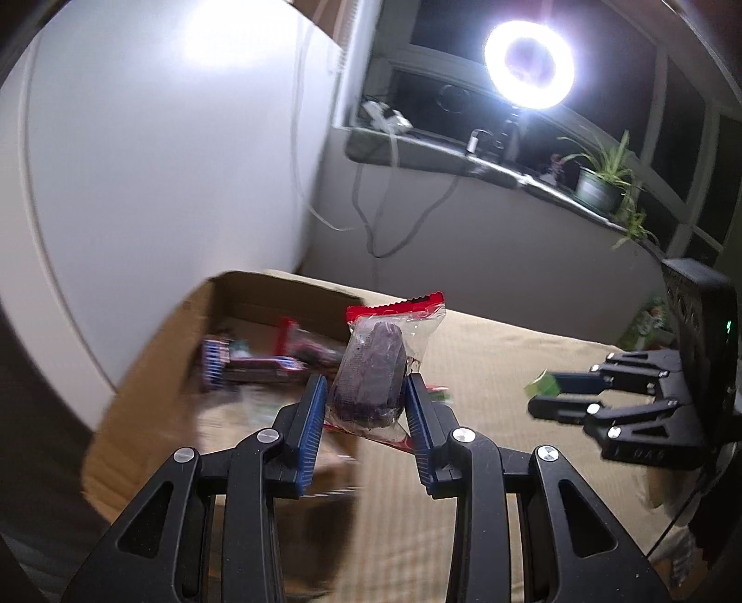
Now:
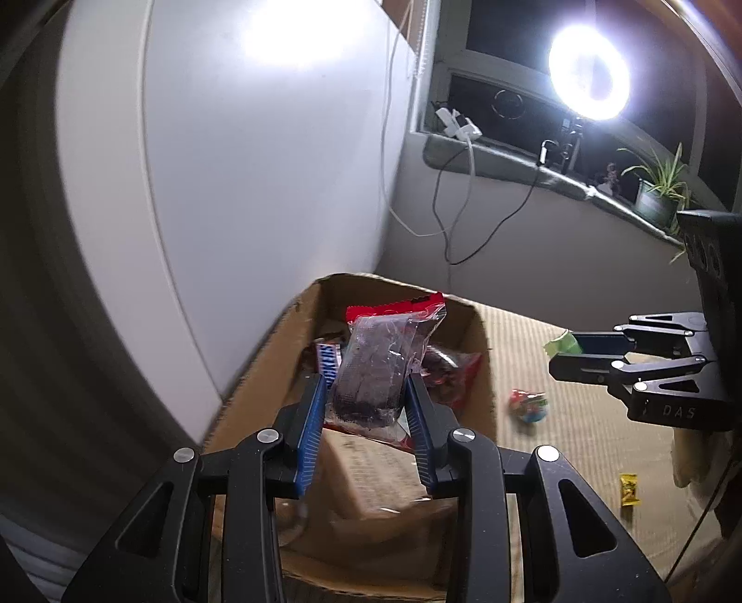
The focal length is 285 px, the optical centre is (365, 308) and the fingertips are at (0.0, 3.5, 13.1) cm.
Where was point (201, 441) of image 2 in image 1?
[98, 428]
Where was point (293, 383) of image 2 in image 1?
[188, 378]
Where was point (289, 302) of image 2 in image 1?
[177, 300]
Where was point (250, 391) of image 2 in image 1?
[139, 384]
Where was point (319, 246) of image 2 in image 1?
[218, 243]
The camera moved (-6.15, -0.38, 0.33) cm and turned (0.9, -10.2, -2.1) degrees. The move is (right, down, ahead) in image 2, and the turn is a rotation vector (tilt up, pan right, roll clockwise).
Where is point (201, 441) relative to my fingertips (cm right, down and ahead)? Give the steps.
Match in image 1: (98, 428)
Lens distortion: too large to triangulate
Estimated depth ≈ 14.1 cm
Right of the camera ≈ -10.1 cm
Down from the camera ≈ 8.3 cm
Offset = (right, down, depth) - fingertips = (-10.1, 8.3, 14.1) - (0.0, 3.5, 13.1) = (-10.1, 4.8, 1.0) cm
Would the fingertips close on that exact spot? no
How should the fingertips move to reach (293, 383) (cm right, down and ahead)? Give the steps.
Match in image 1: (188, 378)
Lens distortion: too large to triangulate
Estimated depth ≈ 24.6 cm
Right of the camera ≈ -6.5 cm
Down from the camera ≈ 6.9 cm
Offset = (right, down, depth) - fingertips = (-6.5, 6.9, 24.6) - (0.0, 3.5, 13.1) = (-6.5, 3.4, 11.5) cm
Would the fingertips close on that exact spot? no
